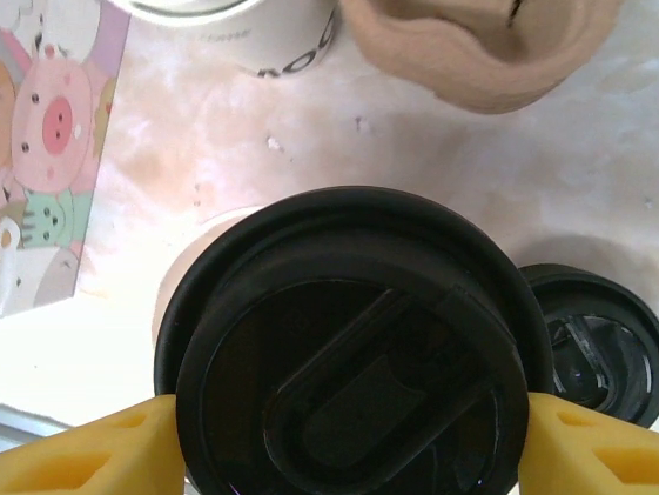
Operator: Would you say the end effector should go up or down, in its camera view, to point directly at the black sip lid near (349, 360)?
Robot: Up.
